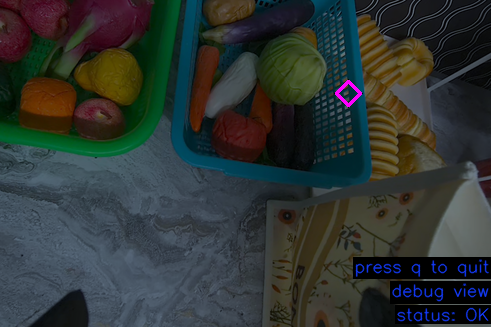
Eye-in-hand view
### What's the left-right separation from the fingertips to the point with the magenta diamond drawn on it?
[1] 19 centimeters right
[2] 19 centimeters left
1

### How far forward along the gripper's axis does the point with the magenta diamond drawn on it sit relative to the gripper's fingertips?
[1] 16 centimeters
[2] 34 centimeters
2

